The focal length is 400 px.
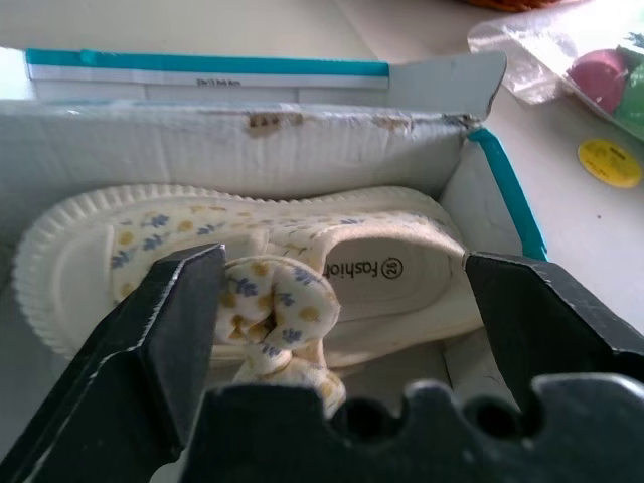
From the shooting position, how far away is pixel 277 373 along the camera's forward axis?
0.100 metres

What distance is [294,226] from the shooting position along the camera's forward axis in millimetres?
116

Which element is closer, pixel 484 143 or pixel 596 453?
pixel 596 453

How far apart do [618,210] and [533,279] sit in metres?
0.252

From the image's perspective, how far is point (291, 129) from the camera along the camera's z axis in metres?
0.141

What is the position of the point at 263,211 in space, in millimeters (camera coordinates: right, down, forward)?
(-18, -9, 130)

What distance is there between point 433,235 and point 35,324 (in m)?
0.127

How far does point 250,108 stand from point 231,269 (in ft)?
0.211

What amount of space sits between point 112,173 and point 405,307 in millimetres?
118

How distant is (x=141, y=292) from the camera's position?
6.8 centimetres

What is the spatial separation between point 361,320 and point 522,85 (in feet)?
0.861

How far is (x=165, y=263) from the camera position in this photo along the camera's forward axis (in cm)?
7.8

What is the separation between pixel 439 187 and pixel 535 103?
0.200 metres

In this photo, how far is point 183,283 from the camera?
73 mm

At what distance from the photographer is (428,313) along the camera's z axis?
0.148 metres

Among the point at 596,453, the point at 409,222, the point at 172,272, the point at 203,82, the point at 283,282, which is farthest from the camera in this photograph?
the point at 203,82

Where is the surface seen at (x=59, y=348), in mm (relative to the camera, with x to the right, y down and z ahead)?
(-81, 34, 123)

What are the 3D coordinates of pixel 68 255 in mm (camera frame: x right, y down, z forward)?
(-75, 4, 118)

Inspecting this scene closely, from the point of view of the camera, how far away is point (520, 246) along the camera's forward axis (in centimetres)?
14.1

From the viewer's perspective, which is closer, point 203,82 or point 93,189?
point 93,189

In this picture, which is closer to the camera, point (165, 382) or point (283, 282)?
point (165, 382)

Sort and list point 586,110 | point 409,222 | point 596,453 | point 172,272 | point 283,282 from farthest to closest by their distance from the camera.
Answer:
1. point 586,110
2. point 409,222
3. point 283,282
4. point 172,272
5. point 596,453

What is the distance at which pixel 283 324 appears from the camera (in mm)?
99
